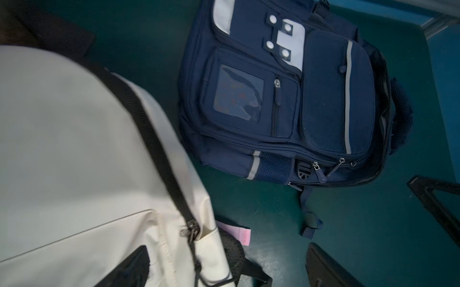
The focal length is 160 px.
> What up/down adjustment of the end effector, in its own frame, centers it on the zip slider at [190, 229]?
Go 2.5 in down.
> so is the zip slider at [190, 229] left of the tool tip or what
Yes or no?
Yes.
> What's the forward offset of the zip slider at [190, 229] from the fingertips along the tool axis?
Roughly 2.2 in ahead of the tips.
